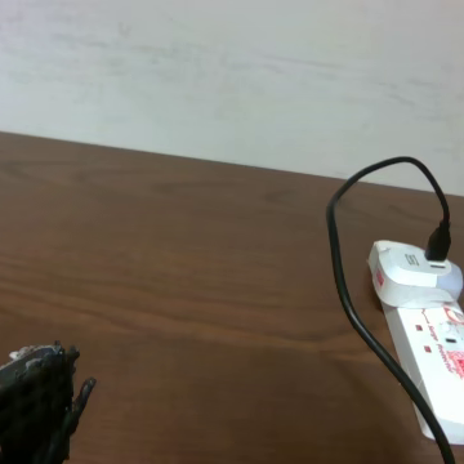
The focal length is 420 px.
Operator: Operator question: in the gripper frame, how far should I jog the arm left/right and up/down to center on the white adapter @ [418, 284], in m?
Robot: 0.116 m to the right and 0.107 m down
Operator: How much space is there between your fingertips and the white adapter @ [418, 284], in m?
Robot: Approx. 0.267 m
